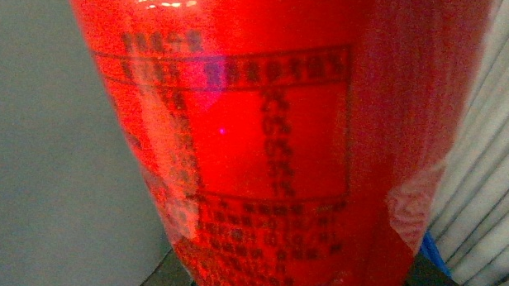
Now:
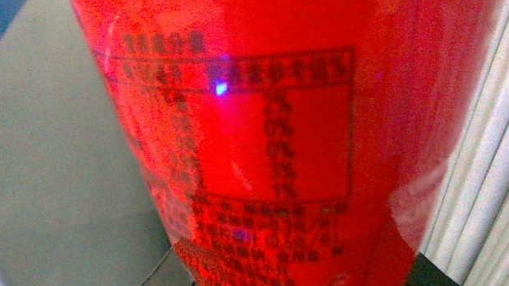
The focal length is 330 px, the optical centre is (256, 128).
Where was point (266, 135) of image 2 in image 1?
moved
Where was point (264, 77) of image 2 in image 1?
moved
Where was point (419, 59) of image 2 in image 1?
moved
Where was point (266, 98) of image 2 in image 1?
moved
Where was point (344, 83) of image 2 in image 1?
moved
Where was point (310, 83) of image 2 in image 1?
moved
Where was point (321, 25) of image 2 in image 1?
moved
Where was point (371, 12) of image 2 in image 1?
moved
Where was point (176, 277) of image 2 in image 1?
on the gripper
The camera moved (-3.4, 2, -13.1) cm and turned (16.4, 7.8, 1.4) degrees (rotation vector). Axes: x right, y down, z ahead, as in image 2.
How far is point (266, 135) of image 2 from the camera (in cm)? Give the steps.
Match in image 1: it moved, so can't triangulate
Estimated depth ≈ 5.0 cm
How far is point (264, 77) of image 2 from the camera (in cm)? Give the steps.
Match in image 1: it moved, so can't triangulate
Estimated depth ≈ 4.8 cm
